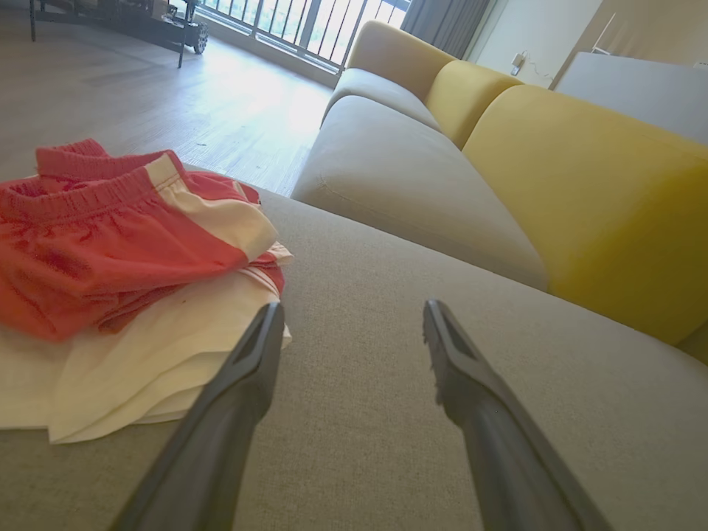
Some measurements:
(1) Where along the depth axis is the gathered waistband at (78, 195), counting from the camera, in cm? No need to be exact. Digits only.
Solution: 20
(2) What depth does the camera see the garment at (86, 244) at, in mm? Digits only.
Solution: 198
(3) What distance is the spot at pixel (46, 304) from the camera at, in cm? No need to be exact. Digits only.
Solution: 19
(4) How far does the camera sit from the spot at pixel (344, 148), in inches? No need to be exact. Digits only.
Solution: 34
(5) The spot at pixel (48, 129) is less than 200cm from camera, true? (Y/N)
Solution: Y
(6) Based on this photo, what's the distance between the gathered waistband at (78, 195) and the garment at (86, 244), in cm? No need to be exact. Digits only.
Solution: 3
